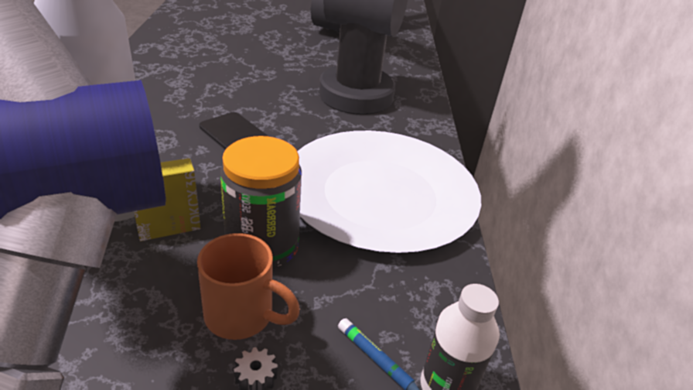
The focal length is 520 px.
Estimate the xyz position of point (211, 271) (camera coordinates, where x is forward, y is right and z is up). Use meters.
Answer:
(0.531, -0.137, -0.077)

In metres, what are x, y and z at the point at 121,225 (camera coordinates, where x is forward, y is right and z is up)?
(0.632, -0.272, -0.037)

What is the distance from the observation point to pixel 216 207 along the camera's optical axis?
0.673 m

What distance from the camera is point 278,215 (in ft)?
1.796

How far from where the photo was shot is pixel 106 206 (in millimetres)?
340

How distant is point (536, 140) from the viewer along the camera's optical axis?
1457mm

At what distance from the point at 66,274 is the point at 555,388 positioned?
3.802 feet

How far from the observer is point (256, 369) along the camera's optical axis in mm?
490

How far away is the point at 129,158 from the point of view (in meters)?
0.326

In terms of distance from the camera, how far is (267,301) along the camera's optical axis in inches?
20.29

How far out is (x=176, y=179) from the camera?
58.2 centimetres

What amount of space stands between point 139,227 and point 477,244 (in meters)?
0.410

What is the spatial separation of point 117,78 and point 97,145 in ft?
0.842

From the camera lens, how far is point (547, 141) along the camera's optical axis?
1381 mm

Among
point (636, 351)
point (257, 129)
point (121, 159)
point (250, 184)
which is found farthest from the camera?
point (636, 351)

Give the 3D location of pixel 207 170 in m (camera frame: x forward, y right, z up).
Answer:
(0.734, -0.195, 0.034)

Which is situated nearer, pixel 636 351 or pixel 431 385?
pixel 431 385

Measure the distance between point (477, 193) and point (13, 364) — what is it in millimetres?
563

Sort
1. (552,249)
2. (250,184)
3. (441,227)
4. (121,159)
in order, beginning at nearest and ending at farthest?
(121,159)
(250,184)
(441,227)
(552,249)

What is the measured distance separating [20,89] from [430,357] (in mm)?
377

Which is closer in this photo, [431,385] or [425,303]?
[431,385]

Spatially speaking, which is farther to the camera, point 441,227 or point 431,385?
point 441,227

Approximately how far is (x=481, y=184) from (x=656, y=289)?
1104 millimetres
